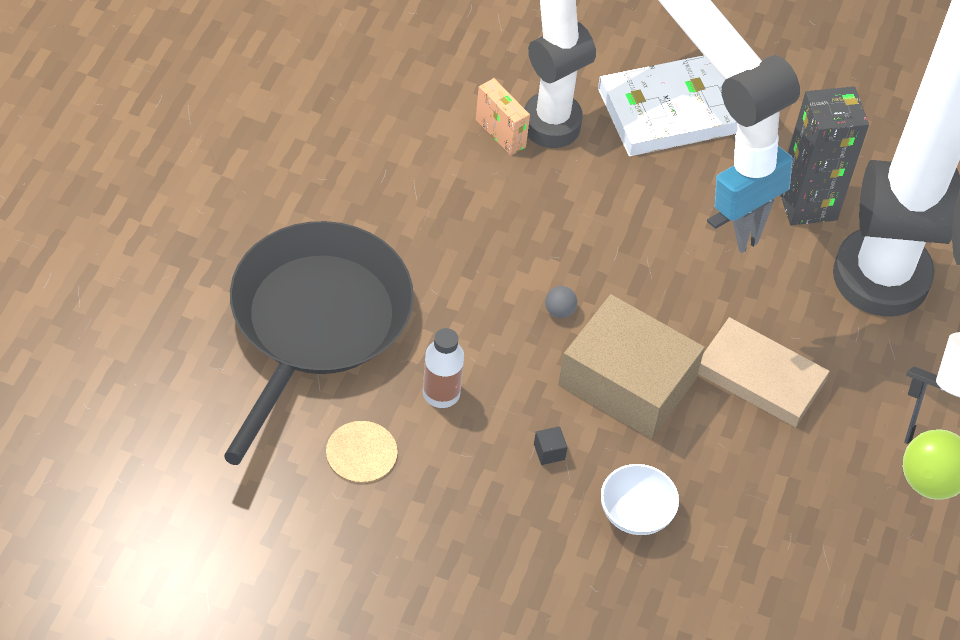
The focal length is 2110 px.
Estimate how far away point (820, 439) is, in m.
2.72
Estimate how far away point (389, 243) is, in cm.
286.1
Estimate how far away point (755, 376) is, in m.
2.74
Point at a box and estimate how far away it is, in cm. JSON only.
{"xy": [762, 371], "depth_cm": 274.7}
